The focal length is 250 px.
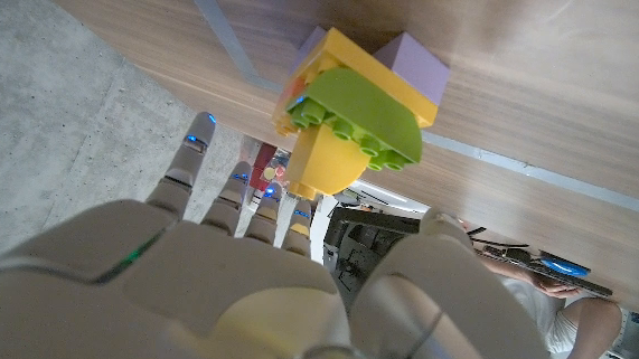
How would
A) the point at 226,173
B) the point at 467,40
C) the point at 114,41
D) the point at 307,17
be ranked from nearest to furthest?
1. the point at 467,40
2. the point at 307,17
3. the point at 114,41
4. the point at 226,173

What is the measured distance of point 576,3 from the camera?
3.25 inches

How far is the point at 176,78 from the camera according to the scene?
0.331 meters

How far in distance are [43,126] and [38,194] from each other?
0.246 feet

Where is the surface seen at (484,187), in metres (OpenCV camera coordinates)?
(0.166, 0.007, 0.265)

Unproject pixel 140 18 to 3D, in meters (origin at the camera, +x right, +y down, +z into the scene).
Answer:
(-0.155, -0.129, 0.205)

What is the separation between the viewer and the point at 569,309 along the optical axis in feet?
3.599

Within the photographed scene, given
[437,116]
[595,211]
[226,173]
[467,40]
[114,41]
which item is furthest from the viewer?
[226,173]

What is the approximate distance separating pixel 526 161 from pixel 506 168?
2.1cm

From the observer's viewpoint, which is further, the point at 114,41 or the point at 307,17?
the point at 114,41

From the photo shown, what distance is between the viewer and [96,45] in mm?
294

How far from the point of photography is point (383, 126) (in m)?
0.114

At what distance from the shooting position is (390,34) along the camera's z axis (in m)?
0.121

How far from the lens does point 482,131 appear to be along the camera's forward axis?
0.560 ft

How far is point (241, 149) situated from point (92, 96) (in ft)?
1.396

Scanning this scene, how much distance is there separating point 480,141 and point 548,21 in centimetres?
10.1

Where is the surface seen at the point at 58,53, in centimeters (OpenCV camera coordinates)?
(-29.3, -13.1, 25.9)

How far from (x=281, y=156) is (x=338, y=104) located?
23.68 inches

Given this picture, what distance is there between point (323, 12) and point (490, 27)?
71 mm

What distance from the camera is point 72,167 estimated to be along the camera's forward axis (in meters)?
0.299

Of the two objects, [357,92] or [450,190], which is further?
[450,190]

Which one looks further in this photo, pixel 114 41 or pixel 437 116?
pixel 114 41

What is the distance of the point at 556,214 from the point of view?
10.05 inches
